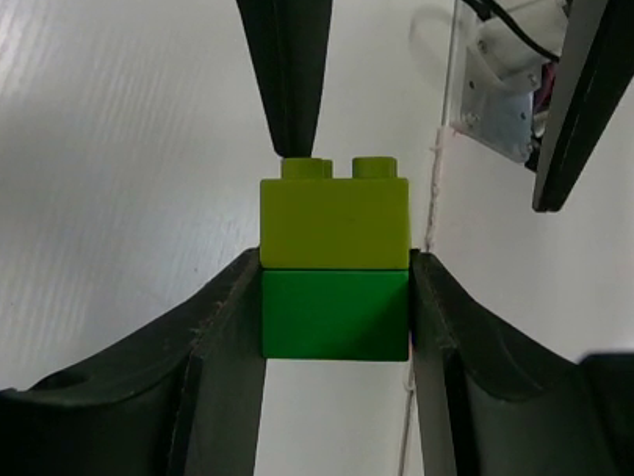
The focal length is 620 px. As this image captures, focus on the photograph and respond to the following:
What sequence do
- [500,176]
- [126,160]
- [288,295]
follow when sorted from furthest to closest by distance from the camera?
1. [500,176]
2. [126,160]
3. [288,295]

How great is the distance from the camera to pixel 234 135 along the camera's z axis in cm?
33.8

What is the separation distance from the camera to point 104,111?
0.988 feet

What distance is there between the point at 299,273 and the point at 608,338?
446mm

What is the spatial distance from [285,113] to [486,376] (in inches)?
2.88

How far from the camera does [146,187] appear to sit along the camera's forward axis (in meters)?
0.308

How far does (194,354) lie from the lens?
8.8 cm

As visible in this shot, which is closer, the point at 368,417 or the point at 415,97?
the point at 368,417

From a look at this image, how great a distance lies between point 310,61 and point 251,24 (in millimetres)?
20

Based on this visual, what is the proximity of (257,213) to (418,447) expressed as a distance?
17.1 cm

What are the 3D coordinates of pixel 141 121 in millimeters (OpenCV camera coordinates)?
(-87, -59, 310)

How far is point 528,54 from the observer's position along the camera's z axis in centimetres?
44.0

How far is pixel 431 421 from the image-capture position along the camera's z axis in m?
0.104

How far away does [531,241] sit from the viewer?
18.14 inches

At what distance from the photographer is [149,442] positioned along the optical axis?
69mm

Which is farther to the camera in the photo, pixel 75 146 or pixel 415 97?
pixel 415 97

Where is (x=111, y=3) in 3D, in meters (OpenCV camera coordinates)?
(-0.104, -0.119, 0.310)

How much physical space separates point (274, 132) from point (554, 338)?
390mm

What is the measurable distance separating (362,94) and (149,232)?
169mm

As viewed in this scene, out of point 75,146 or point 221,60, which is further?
point 221,60

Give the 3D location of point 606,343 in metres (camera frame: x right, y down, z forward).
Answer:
(0.239, 0.087, 0.494)

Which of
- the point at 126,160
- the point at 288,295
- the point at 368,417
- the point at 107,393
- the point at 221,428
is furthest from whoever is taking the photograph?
the point at 368,417

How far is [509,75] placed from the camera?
0.465m
